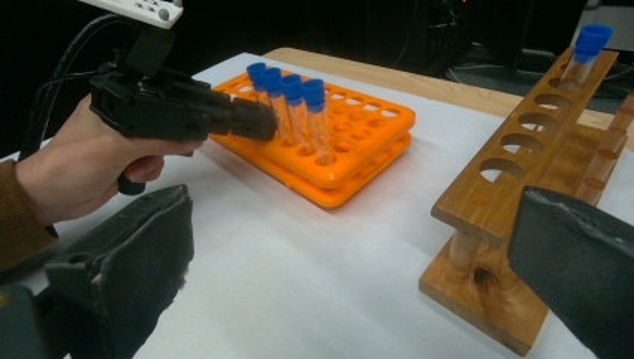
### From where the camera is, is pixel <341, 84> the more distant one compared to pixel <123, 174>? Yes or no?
Yes

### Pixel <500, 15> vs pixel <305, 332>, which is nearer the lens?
pixel <305, 332>

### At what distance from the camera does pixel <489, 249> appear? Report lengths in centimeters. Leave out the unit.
22.1

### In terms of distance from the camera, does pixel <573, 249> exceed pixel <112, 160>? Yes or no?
No

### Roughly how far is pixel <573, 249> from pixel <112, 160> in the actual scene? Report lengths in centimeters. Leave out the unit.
26.8

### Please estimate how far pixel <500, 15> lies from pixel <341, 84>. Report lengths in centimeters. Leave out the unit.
155.9

